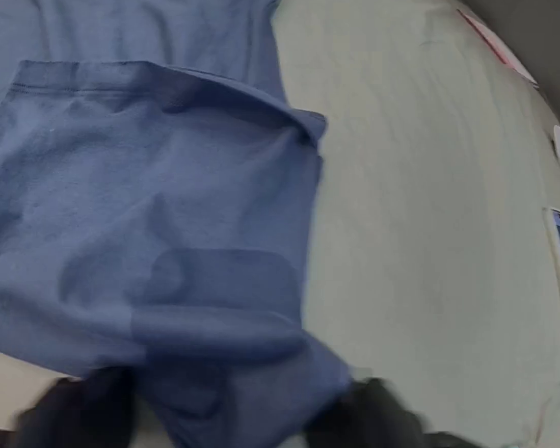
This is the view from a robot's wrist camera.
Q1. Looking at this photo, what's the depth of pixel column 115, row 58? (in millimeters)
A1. 168 mm

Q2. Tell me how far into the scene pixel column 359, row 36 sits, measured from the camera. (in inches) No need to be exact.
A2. 10 in

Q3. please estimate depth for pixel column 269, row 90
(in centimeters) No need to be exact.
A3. 18 cm

